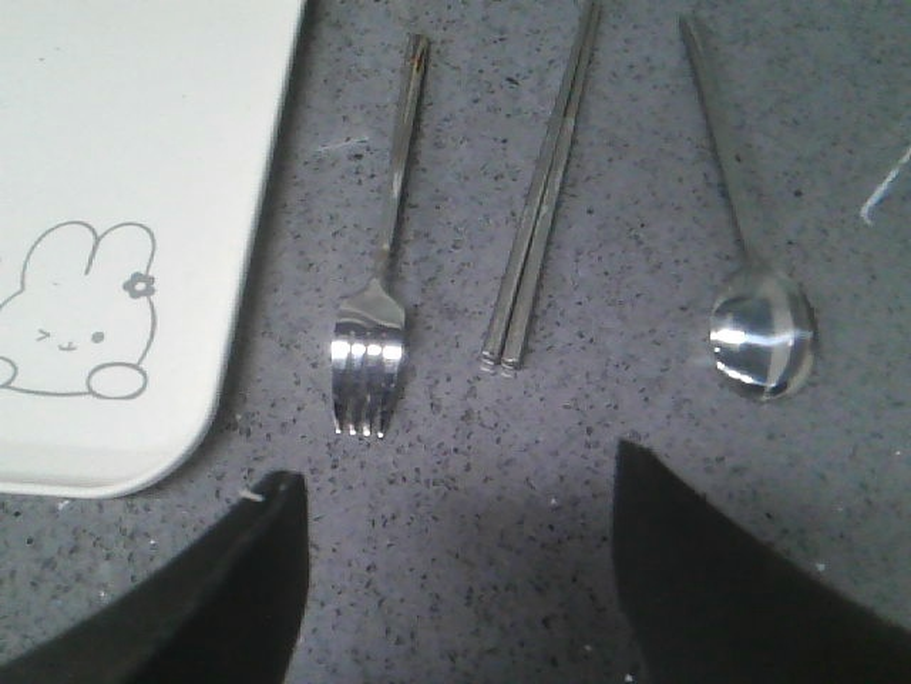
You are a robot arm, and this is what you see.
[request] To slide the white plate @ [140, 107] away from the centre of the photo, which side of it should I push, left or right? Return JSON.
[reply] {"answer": "right"}
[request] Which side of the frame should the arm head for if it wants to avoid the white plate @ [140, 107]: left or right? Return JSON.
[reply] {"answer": "right"}
